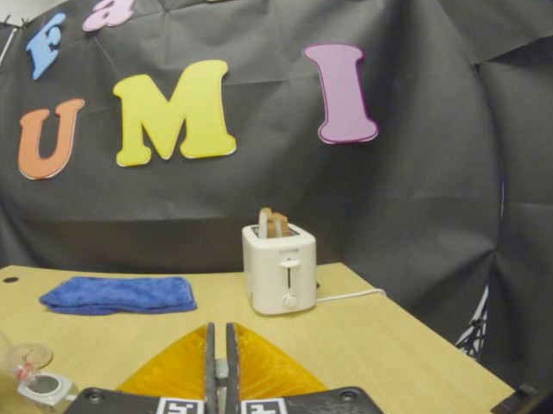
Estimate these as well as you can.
The z-distance from the camera to the spot at pixel (229, 14) is 68.7 centimetres.
The camera is separated from the spot at pixel (149, 122) by 70.1 centimetres.
The distance from the camera to the spot at pixel (40, 122) is 68.9 centimetres.
Of the two, the spot at pixel (376, 245) and the spot at pixel (359, 287), the farther is the spot at pixel (376, 245).
The range from the camera to the spot at pixel (311, 124) is 66.6 centimetres.
From the look of it, the spot at pixel (188, 197) is 71.0 centimetres from the camera.
